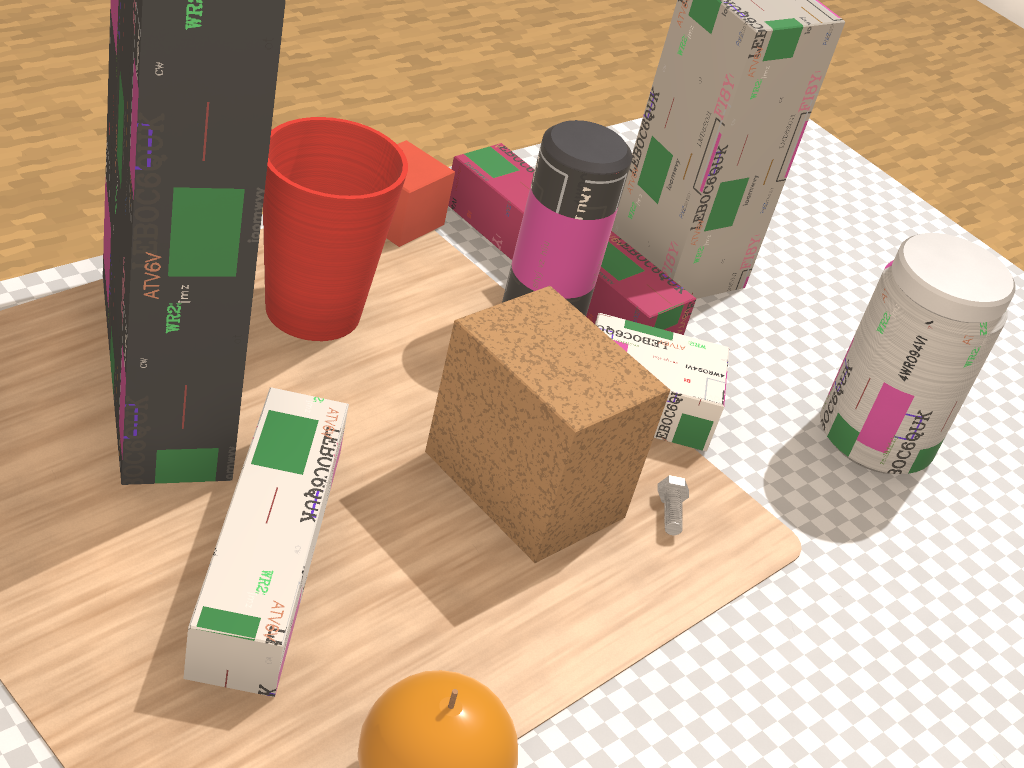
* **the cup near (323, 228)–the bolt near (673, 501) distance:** 24 cm
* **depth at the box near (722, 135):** 90 cm
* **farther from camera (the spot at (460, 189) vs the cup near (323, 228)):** the spot at (460, 189)
